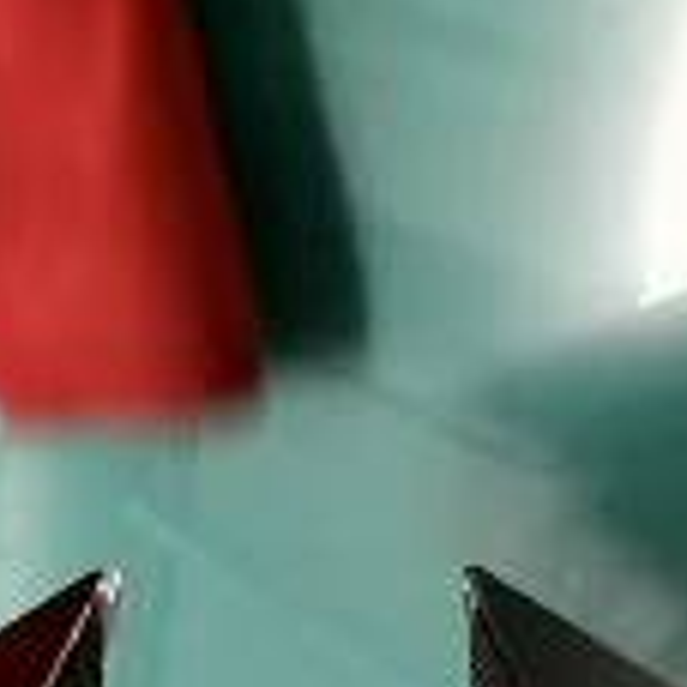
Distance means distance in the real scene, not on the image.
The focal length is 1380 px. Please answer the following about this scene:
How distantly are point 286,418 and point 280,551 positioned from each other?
0.076 ft

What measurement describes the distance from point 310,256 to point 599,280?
44 mm

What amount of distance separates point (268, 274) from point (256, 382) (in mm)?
18

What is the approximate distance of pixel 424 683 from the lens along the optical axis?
0.209 meters

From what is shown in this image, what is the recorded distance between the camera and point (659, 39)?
16.3 centimetres

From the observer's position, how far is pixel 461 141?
0.593 ft

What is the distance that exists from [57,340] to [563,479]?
0.244 feet

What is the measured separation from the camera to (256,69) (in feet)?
0.644

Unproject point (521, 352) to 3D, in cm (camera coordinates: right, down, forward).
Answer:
(2.3, 0.1, 18.4)

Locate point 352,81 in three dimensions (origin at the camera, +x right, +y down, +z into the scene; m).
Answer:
(0.001, -0.035, 0.188)

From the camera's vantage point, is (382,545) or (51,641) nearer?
(51,641)

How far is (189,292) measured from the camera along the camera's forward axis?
0.624 ft

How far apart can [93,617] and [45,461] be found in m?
0.103

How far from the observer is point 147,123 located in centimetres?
18.5

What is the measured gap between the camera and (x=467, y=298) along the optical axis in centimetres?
18.6

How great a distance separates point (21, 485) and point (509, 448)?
10.5 centimetres

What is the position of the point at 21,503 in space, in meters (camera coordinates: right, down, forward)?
(-0.060, 0.030, 0.255)

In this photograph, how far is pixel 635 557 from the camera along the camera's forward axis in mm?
182

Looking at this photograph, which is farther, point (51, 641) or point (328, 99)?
point (328, 99)

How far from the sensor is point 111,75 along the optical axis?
18.4 cm
